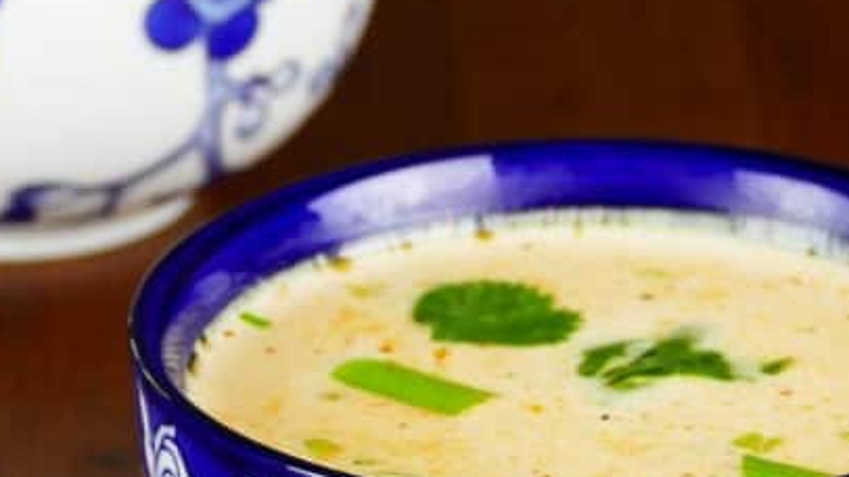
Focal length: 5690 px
> Camera distance of the chopped green onion located at column 408, row 385? (Unit: inches)
28.8 inches
> How big is the chopped green onion located at column 408, row 385 along its longest side? (Unit: inches)
0.8 inches
